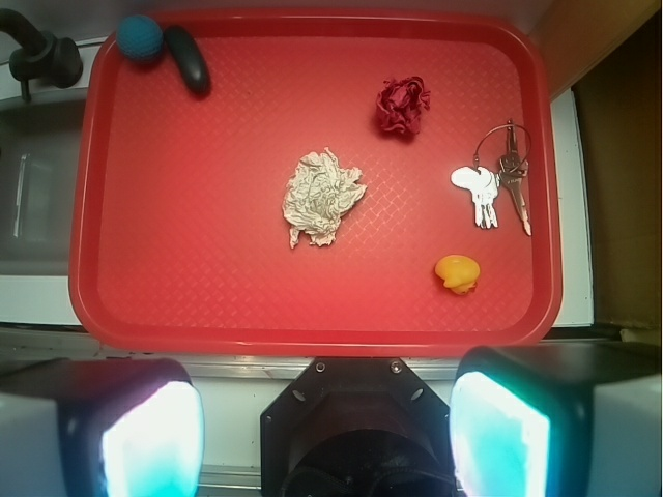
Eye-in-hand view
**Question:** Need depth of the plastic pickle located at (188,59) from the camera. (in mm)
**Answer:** Approximately 293mm.

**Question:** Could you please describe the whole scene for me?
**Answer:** The camera looks down on a red tray holding a few scattered small items, including some keys, crumpled pieces and a blue ball. A dark faucet and a grey sink are on the left, and there are wooden-looking surfaces on the right. Two brightly glowing gripper fingers reach in at the bottom.

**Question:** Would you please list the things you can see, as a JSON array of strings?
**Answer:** ["red tray", "blue textured ball", "dark elongated object with rounded ends", "crumpled dark red paper", "crumpled off-white paper", "bunch of keys on a ring", "small yellow-orange toy", "dark faucet", "grey sink", "gripper with two glowing fingers"]

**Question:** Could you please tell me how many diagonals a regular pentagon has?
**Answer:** A regular pentagon has five diagonals.

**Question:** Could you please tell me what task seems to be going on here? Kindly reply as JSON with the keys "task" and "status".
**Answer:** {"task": "probably picking up or sorting small items on a surface", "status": "nothing is being held between the gripper's fingers yet"}

